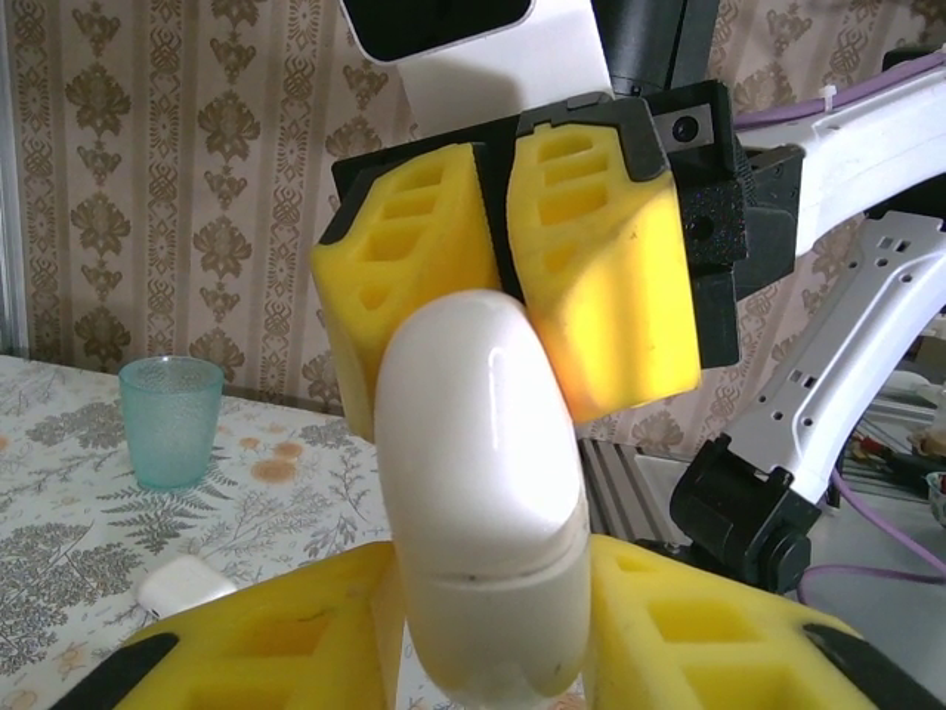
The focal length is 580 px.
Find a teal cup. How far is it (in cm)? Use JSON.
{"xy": [172, 395], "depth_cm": 44.0}
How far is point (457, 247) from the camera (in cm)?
9.0
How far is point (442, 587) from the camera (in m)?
0.063
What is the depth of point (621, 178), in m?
0.087
